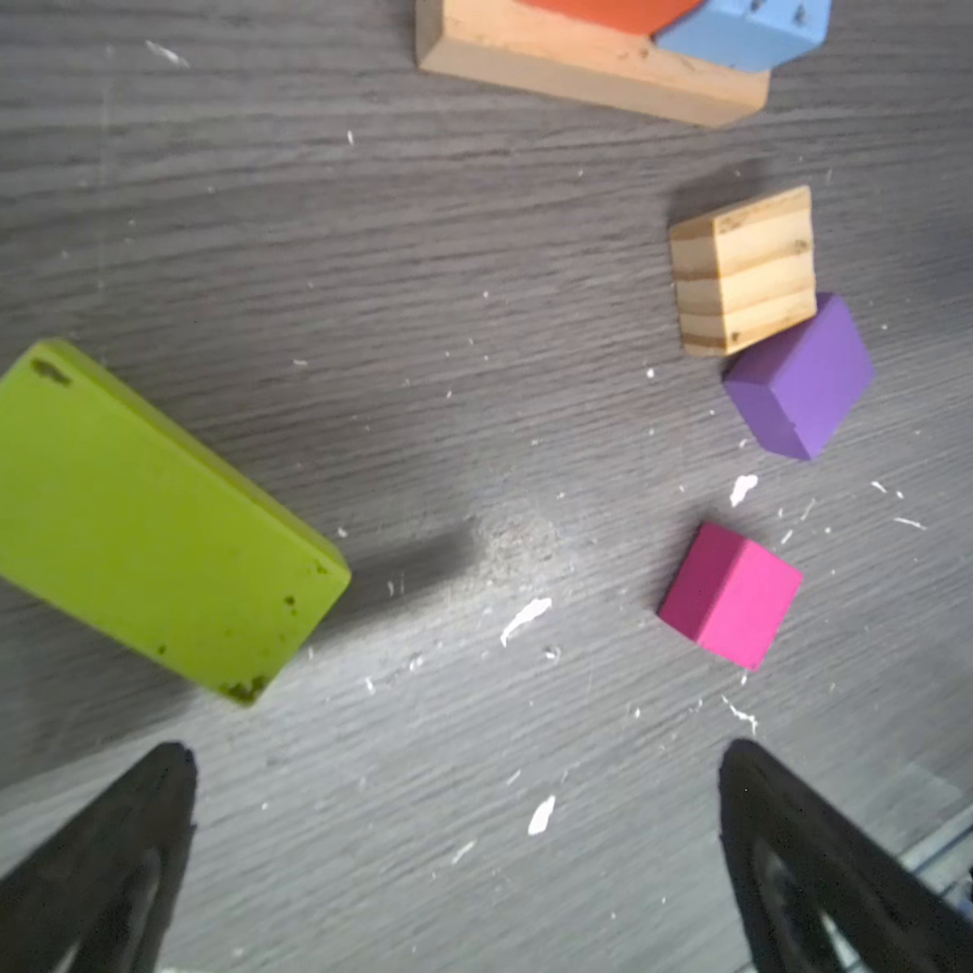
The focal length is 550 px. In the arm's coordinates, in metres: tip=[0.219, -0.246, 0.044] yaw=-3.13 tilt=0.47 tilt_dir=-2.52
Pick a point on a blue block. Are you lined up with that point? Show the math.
Blue block: at (752, 35)
Going straight down, the gripper lands at: (382, 673)
Offset right in the picture ≈ 0.061 m
Offset up in the picture ≈ 0.119 m
Picture right, in the arm's axes = (cos(yaw), sin(yaw)) = (cos(-3.13), sin(-3.13)) = (-1.000, -0.012)
Picture up, in the arm's axes = (-sin(yaw), cos(yaw)) = (0.012, -1.000)
Move = offset right × picture right + offset up × picture up = 0.061 × (-1.000, -0.012) + 0.119 × (0.012, -1.000) = (-0.060, -0.120) m
New position = tip + move = (0.219, -0.246) + (-0.060, -0.120) = (0.159, -0.366) m
Length of the move = √((-0.060)² + (-0.120)²) = 0.134 m
Lined up (within 0.02 m)? 0.134 ≥ 0.02, so no
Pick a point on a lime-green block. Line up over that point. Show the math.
Lime-green block: at (70, 488)
Going straight down, the gripper lands at: (382, 673)
Offset right in the picture ≈ -0.052 m
Offset up in the picture ≈ 0.049 m
Picture right, in the arm's axes = (cos(yaw), sin(yaw)) = (cos(-3.13), sin(-3.13)) = (-1.000, -0.012)
Picture up, in the arm's axes = (-sin(yaw), cos(yaw)) = (0.012, -1.000)
Move = offset right × picture right + offset up × picture up = -0.052 × (-1.000, -0.012) + 0.049 × (0.012, -1.000) = (0.053, -0.048) m
New position = tip + move = (0.219, -0.246) + (0.053, -0.048) = (0.272, -0.294) m
Length of the move = √(0.053² + (-0.048)²) = 0.072 m
Lined up before moving (within 0.02 m)? 0.072 ≥ 0.02, so no
